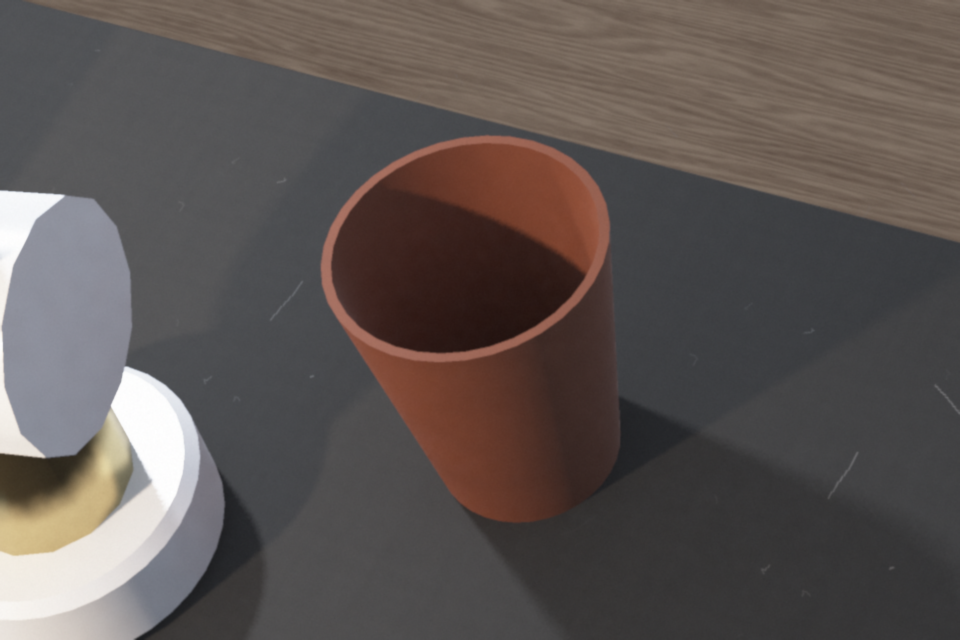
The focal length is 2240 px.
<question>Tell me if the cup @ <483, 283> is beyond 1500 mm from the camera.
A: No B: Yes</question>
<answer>A: No</answer>
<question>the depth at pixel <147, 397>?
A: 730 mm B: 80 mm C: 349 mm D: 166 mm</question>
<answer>A: 730 mm</answer>
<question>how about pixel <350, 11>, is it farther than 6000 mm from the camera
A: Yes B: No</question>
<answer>B: No</answer>
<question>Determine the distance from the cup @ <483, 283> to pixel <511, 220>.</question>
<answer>29 mm</answer>
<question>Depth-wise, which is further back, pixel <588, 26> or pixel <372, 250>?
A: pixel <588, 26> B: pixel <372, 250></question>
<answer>A: pixel <588, 26></answer>
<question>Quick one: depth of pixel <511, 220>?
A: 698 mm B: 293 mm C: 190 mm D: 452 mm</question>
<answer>A: 698 mm</answer>
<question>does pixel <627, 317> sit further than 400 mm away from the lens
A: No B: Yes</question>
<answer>B: Yes</answer>
